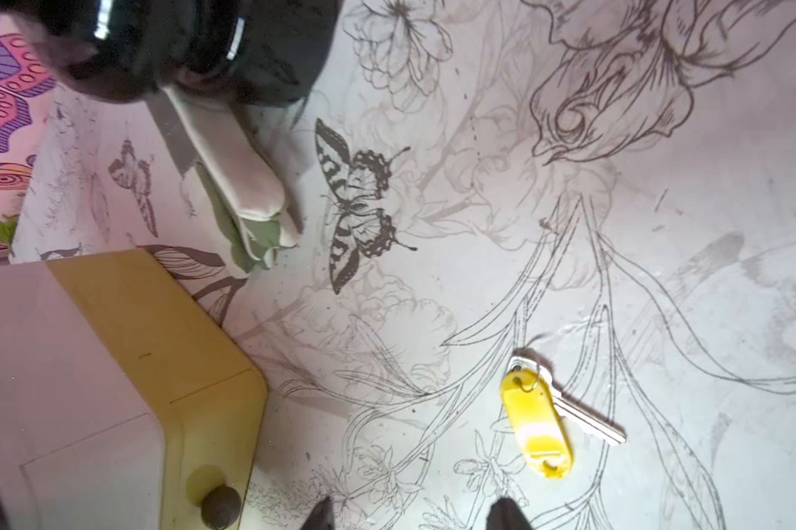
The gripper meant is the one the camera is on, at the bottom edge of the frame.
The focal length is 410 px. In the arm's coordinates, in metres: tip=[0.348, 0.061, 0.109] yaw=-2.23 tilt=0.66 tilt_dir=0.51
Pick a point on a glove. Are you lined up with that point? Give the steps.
Glove: pixel (232, 150)
Going straight down, the gripper lands at: (554, 374)
Gap right in the image ≈ -0.157 m
Gap up in the image ≈ 0.090 m
Image right, in the arm's axes = (cos(yaw), sin(yaw)) = (cos(-2.23), sin(-2.23)) = (-0.612, -0.790)
Image up, in the arm's axes = (-sin(yaw), cos(yaw)) = (0.790, -0.612)
Move = gap right × image right + gap up × image up = -0.157 × (-0.612, -0.790) + 0.090 × (0.790, -0.612) = (0.167, 0.069) m
Goal = tip + move = (0.348, 0.061) + (0.167, 0.069) = (0.515, 0.130) m
Distance to move = √(0.167² + 0.069²) = 0.181 m
Lined up (within 0.02 m)? 0.181 ≥ 0.02, so no
